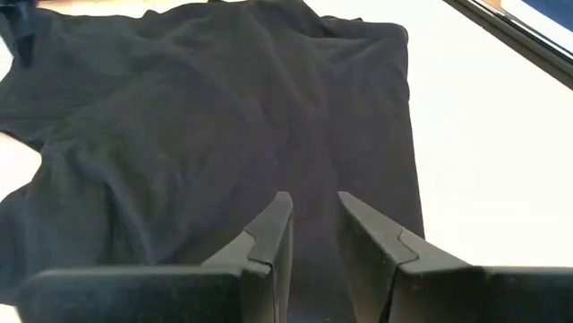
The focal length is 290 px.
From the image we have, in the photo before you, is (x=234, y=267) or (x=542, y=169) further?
(x=542, y=169)

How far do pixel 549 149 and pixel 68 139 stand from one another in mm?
466

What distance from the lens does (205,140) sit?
0.858ft

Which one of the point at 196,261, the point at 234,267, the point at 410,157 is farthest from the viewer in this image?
the point at 410,157

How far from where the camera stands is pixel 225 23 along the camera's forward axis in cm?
36.7

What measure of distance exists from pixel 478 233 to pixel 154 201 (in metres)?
0.260

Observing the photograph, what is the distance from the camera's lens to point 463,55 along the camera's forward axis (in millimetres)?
393

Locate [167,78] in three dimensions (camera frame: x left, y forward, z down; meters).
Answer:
(0.125, 0.309, -0.090)

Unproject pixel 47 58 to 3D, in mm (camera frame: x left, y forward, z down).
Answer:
(262, 315, -114)

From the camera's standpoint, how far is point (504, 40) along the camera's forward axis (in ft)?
1.373

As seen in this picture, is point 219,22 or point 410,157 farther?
point 219,22

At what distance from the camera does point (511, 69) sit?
15.01 inches

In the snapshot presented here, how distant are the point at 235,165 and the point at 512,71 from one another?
38.7cm

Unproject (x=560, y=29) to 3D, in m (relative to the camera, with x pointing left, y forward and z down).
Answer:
(-0.351, 0.367, -0.169)

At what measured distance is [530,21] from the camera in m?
0.394

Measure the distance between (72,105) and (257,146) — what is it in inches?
7.43

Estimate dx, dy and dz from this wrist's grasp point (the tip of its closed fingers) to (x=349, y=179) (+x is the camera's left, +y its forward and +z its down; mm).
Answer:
(-44, 136, -4)

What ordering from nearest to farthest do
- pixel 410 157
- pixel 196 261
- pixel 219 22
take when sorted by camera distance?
pixel 196 261, pixel 410 157, pixel 219 22

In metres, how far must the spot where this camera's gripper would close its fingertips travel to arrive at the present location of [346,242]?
0.020

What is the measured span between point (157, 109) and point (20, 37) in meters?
0.199

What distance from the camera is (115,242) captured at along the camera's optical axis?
0.207m

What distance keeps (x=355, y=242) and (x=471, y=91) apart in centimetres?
34.8

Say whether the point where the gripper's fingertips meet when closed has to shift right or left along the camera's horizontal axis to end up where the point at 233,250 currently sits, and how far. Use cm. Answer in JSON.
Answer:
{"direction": "left", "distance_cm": 2.2}

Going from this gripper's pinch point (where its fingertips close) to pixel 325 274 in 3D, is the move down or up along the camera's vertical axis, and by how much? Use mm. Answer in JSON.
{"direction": "down", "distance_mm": 59}

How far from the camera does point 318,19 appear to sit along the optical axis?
0.393 m

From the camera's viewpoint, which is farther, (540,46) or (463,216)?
(540,46)

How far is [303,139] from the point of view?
27.1cm
